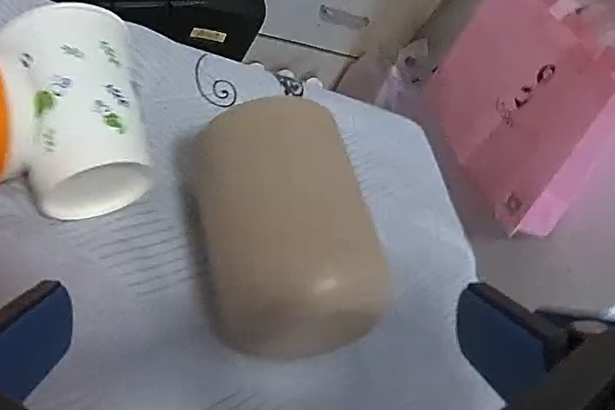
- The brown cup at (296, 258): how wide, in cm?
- about 7.5 cm
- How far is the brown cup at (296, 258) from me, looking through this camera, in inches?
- about 10.2 in
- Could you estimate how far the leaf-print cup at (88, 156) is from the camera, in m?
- about 0.261 m
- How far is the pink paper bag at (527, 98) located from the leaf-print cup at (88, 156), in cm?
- about 76.4 cm
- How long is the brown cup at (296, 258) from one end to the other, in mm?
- about 121 mm
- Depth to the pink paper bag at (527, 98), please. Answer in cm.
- about 87.1 cm
